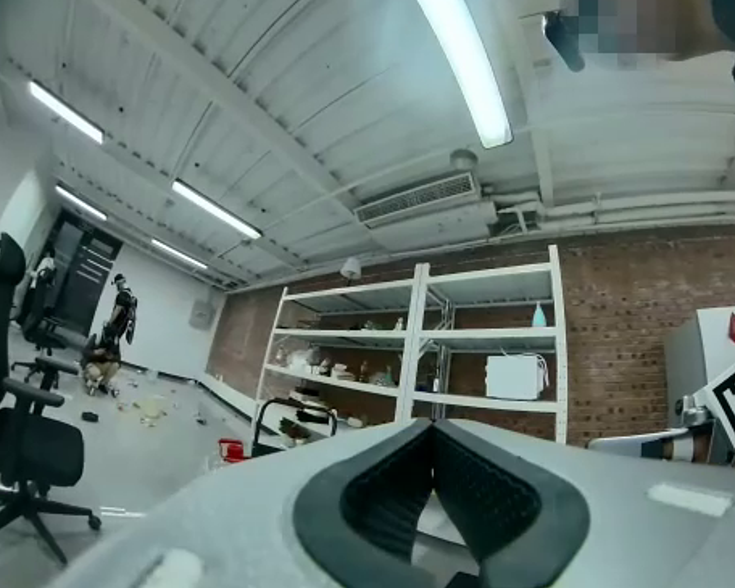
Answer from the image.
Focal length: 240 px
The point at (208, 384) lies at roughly 527cm from the camera.
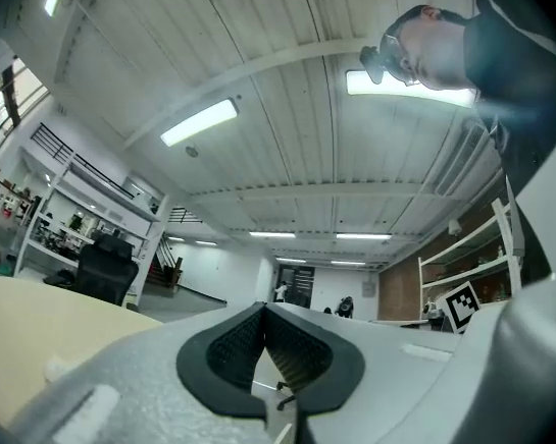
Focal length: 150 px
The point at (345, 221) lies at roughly 356cm from the camera.
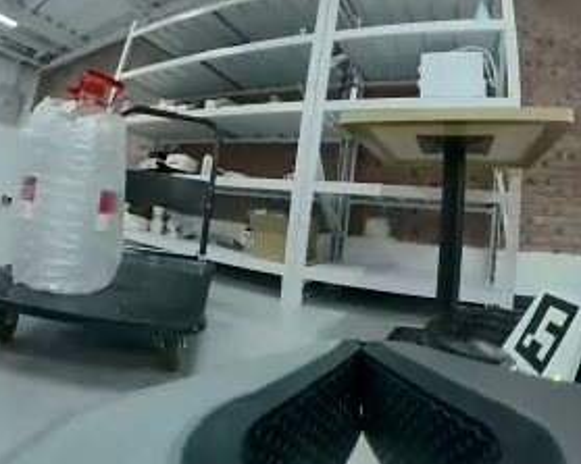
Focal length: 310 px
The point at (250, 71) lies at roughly 212cm from the camera.
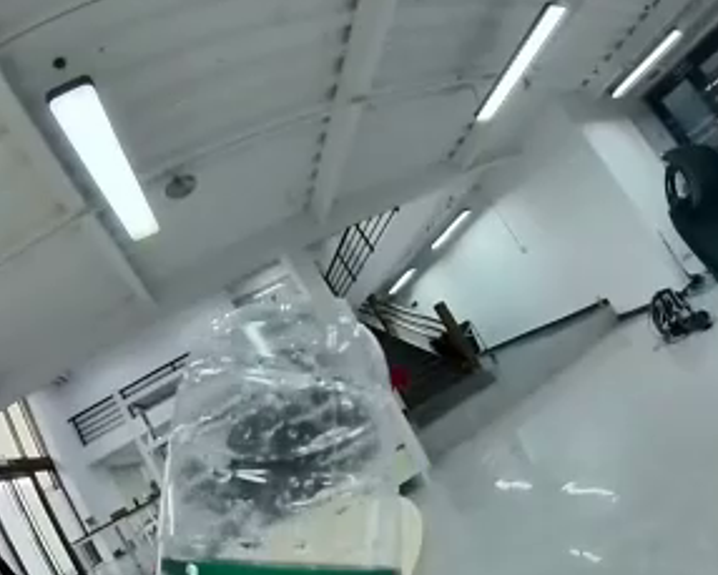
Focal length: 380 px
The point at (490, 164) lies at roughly 509cm from the camera.
